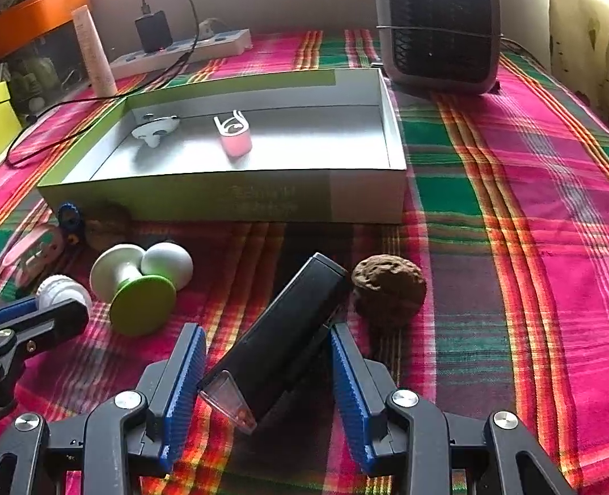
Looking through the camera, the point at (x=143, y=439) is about 65 millimetres away.
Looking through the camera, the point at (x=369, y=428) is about 73 millimetres away.
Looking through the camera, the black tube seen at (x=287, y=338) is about 108 millimetres away.
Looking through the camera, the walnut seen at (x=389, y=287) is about 134 millimetres away.
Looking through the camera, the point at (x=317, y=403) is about 125 millimetres away.
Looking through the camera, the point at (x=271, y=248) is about 181 millimetres away.
